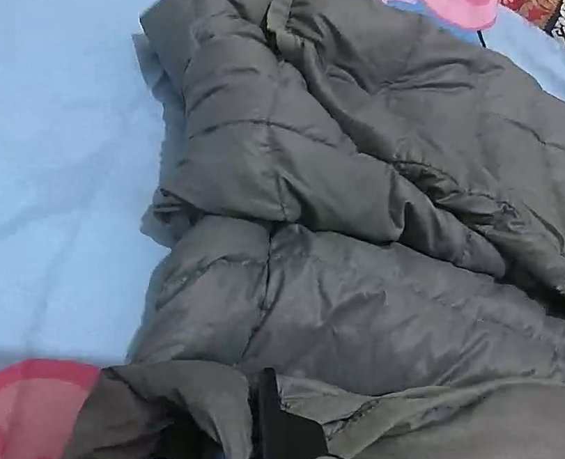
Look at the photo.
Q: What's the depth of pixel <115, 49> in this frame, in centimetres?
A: 22.5
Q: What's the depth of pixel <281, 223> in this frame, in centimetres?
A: 15.9
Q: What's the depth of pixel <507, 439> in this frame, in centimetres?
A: 13.0
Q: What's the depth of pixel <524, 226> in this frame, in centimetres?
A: 18.7
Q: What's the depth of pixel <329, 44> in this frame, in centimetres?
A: 20.3
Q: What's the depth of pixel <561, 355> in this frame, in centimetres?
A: 18.0
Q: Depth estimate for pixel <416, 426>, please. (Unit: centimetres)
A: 13.3
